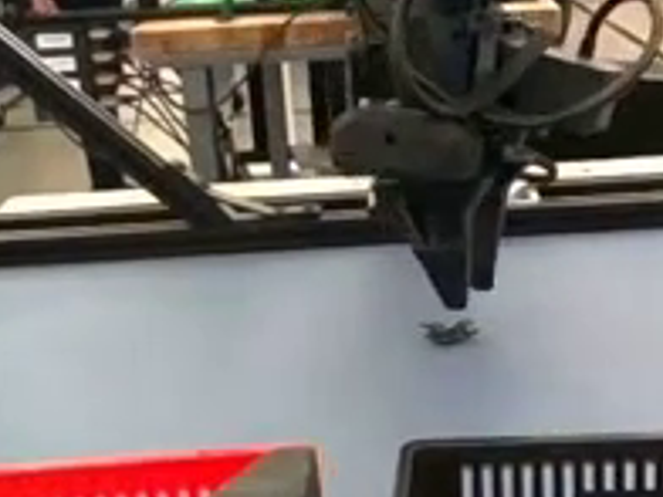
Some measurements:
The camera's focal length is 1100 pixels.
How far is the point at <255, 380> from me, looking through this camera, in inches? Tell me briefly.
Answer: The camera is separated from the point at <255, 380> by 22.0 in.
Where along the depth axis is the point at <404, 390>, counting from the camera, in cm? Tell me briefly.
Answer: Relative to the camera, the point at <404, 390> sits at a depth of 53.4 cm.
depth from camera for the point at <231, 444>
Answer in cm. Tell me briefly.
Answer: The camera is separated from the point at <231, 444> by 49.5 cm.
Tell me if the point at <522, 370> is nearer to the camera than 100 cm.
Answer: Yes
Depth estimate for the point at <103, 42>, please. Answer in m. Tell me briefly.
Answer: The point at <103, 42> is at a depth of 2.328 m.
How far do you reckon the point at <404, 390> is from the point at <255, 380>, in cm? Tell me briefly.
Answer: Going straight from the point at <404, 390> to the point at <255, 380> covers 7.8 cm.
